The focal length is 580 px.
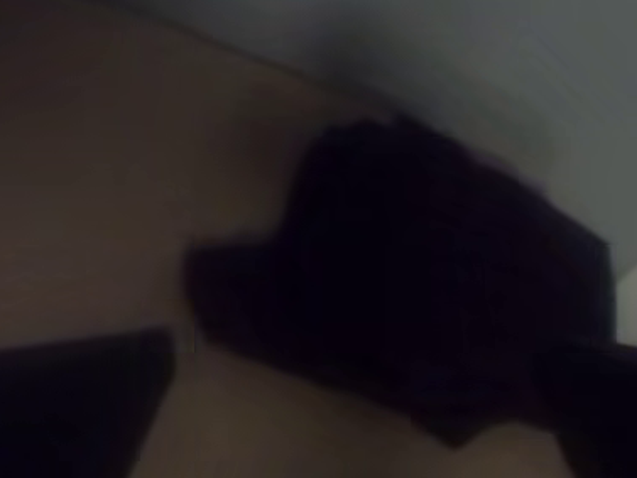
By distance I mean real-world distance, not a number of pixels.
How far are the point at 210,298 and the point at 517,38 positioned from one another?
1.469 ft

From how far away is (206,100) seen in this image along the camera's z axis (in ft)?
1.578

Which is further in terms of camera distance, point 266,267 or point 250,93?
point 250,93

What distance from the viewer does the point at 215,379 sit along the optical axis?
343mm

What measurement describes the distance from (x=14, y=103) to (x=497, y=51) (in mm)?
497

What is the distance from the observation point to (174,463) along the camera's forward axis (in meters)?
0.302

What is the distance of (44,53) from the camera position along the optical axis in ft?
1.466

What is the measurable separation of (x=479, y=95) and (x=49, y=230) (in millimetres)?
502

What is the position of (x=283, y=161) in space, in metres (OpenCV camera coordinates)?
(-0.029, -0.063, 0.470)

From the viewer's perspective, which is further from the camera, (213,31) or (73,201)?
(213,31)

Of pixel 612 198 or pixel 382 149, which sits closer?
pixel 382 149

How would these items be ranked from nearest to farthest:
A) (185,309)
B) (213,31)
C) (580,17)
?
(185,309)
(580,17)
(213,31)

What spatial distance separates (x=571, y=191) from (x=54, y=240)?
0.654m

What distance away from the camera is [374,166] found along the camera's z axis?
45.0cm

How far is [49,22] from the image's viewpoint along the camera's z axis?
47.1cm

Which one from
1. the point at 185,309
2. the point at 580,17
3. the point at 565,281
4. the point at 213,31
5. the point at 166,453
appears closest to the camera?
the point at 166,453

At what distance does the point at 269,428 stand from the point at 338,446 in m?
0.045

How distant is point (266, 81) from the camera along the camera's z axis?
20.62 inches

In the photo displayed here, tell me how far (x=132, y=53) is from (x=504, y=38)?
1.285 ft

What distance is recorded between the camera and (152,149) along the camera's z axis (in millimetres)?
430

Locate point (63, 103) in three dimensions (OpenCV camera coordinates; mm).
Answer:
(-205, -104, 423)

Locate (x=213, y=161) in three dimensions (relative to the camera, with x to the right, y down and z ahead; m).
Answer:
(-0.082, -0.060, 0.444)

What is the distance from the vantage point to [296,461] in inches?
12.92
